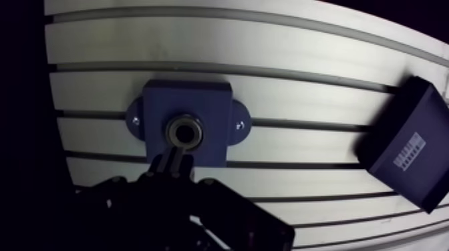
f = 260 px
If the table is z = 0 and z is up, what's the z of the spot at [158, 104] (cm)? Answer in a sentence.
It's 2.4 centimetres up.
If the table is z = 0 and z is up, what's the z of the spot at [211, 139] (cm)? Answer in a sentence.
Its height is 2.5 centimetres.
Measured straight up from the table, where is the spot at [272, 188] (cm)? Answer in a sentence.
Its height is 0.0 centimetres.
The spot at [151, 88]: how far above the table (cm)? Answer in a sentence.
It's 2.4 centimetres up.
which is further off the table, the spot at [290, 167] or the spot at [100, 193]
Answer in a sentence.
The spot at [100, 193] is higher.
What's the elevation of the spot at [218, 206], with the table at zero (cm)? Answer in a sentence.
Its height is 13.9 centimetres.
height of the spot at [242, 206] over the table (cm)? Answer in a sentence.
It's 14.2 centimetres up.
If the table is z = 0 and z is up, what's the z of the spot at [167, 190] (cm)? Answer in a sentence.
Its height is 13.1 centimetres.
